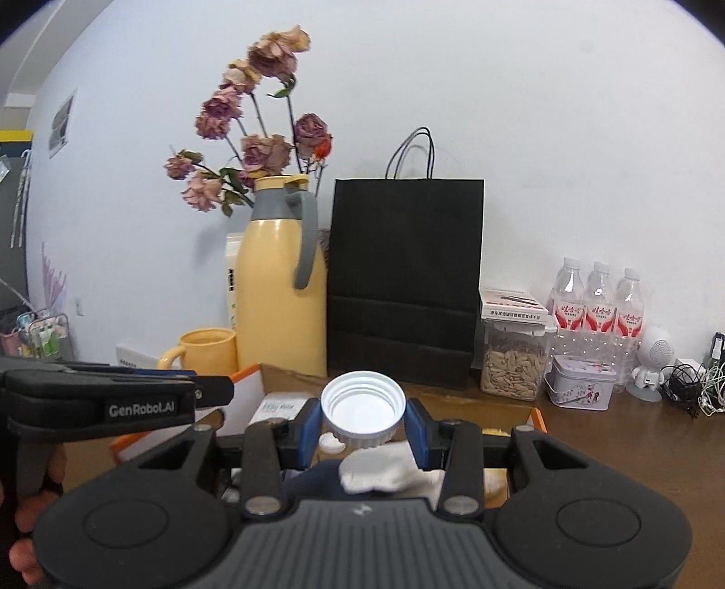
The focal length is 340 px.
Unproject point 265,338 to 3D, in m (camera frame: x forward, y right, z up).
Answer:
(0.453, -0.136, -0.016)

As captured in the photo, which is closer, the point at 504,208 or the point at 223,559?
the point at 223,559

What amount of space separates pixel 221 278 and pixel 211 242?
0.097 metres

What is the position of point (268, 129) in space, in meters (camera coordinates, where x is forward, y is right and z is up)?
(0.657, -0.221, 0.452)

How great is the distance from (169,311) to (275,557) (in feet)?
3.351

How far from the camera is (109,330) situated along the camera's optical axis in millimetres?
1055

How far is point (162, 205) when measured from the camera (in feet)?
2.684

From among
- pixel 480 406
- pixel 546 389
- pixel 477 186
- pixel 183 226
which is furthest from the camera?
pixel 183 226

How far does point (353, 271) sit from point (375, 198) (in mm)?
127

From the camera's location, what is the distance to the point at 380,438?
5.37 inches

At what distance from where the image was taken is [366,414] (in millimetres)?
141

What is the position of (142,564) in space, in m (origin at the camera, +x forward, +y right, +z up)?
(0.034, -0.035, -0.037)

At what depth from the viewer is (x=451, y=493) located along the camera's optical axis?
0.061 m

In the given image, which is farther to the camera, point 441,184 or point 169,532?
point 441,184

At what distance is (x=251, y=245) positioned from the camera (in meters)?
0.440

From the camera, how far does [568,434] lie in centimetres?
37.5

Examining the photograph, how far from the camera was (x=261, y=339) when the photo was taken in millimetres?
454

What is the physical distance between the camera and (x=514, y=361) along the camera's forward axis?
469 millimetres

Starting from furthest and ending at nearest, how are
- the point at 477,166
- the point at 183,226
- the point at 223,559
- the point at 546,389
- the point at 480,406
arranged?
the point at 183,226 → the point at 477,166 → the point at 546,389 → the point at 480,406 → the point at 223,559

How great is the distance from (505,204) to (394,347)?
324 mm

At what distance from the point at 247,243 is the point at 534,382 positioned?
18.48 inches

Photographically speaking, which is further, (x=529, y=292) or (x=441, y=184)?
(x=529, y=292)

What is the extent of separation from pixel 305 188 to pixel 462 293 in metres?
0.277
